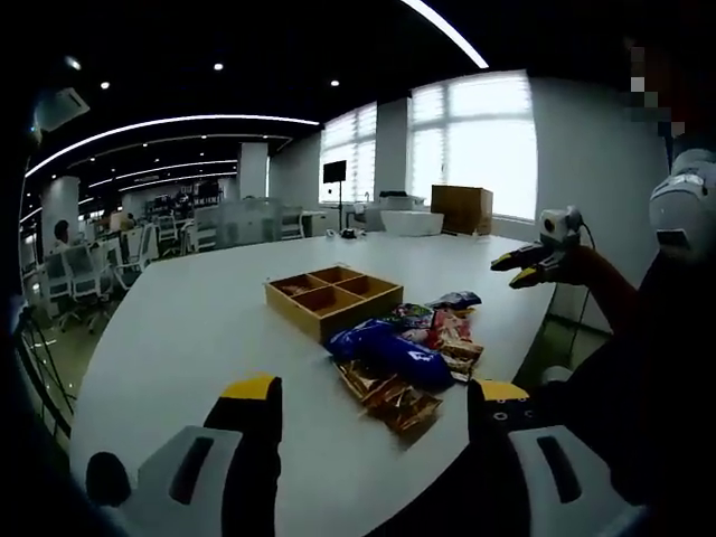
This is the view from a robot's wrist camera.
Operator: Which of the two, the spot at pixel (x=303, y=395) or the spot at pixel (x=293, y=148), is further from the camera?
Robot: The spot at pixel (x=293, y=148).
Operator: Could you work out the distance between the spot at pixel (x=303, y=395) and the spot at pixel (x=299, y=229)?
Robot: 3.34 m.
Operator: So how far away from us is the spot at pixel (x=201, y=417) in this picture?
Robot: 0.17 m.
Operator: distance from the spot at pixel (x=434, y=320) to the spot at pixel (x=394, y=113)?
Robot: 3.45 m.
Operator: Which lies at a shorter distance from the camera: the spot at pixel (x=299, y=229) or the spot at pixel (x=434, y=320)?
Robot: The spot at pixel (x=434, y=320).
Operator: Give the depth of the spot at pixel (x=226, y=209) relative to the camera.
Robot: 1.22 m.
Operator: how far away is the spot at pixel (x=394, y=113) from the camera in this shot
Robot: 2.85 m.
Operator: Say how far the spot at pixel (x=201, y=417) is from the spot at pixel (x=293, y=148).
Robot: 6.17 m.
